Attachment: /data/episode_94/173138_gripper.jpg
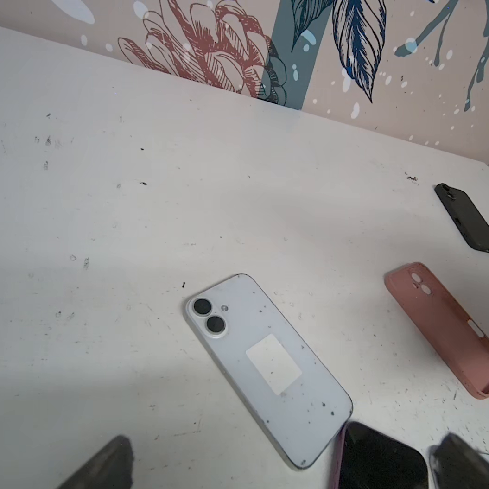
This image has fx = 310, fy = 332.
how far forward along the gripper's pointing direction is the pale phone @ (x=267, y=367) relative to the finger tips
Counting only the direction the gripper points, the pale phone @ (x=267, y=367) is ahead of the jaw tips by 4.9 inches.

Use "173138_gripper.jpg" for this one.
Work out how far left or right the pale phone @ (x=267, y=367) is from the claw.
The left/right displacement of the pale phone @ (x=267, y=367) relative to the tool tip is 0.4 inches left.

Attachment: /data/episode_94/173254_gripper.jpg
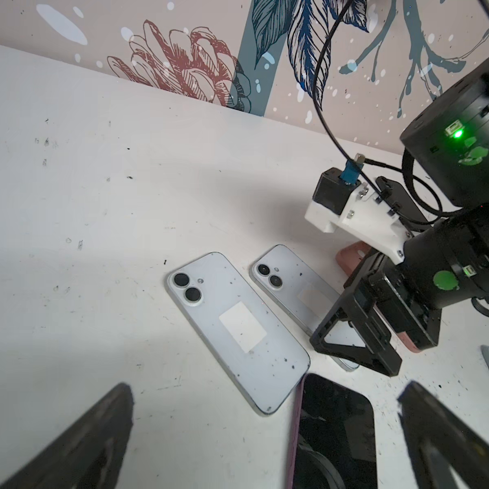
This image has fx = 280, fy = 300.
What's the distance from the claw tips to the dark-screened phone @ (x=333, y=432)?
The gap from the gripper tips to the dark-screened phone @ (x=333, y=432) is around 6.7 inches.

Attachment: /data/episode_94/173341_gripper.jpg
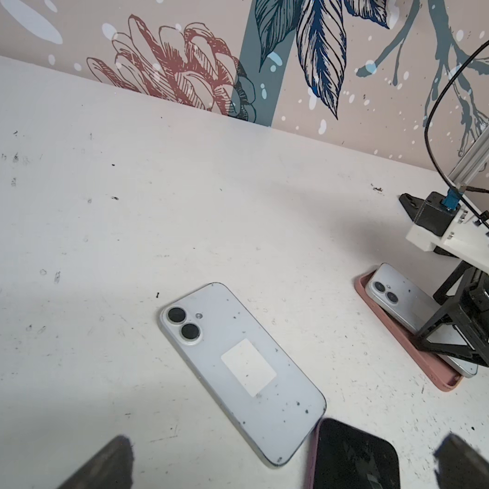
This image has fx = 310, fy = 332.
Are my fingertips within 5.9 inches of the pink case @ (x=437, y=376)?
No

